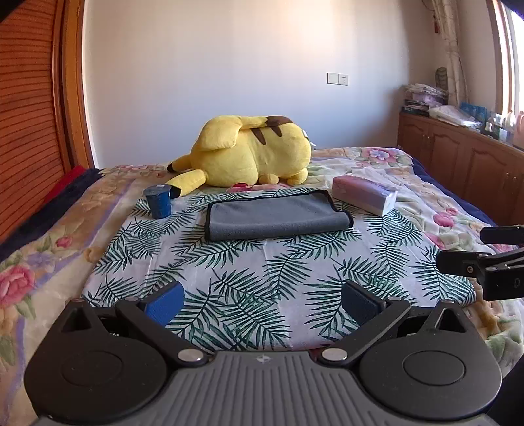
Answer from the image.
Comparing the yellow plush toy and the tissue pack, the physically smaller object is the tissue pack.
Taking the yellow plush toy as reference, the blue cup appears on the left side in the photo.
For the palm-leaf cloth @ (x=249, y=282) to get to the blue cup, it must be dragged across the image to the left.
Looking at the image, the tissue pack is positioned relative to the palm-leaf cloth @ (x=249, y=282) in this vertical direction: up.
